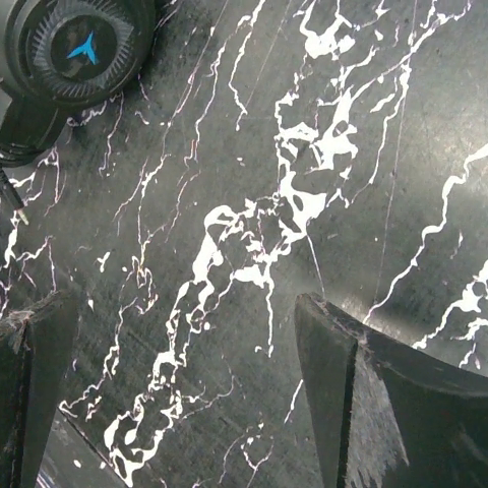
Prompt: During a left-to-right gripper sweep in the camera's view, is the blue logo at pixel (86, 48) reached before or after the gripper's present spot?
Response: Before.

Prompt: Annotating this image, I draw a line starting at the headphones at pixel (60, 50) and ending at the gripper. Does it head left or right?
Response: Right.

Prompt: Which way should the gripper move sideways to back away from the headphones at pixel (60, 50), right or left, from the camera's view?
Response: Right.

